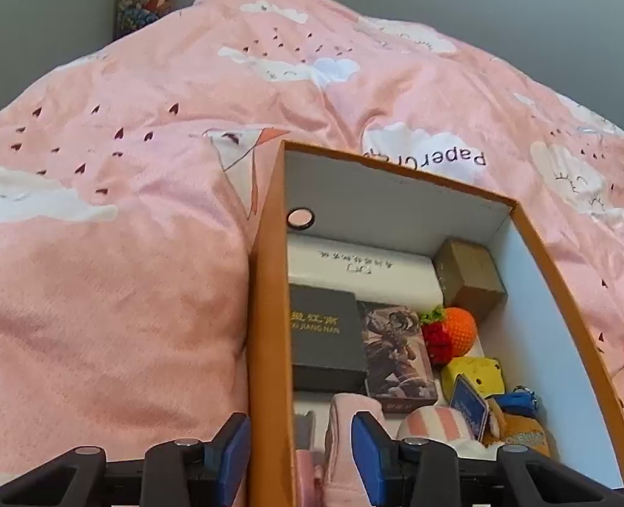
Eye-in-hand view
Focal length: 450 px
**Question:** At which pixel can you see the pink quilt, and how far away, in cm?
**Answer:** x=57, y=275, 20.3 centimeters

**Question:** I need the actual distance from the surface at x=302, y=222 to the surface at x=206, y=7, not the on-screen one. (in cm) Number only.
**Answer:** 73.6

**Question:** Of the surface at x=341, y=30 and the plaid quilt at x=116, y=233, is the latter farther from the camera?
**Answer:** Not visible.

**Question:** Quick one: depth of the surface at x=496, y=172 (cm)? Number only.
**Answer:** 53.6

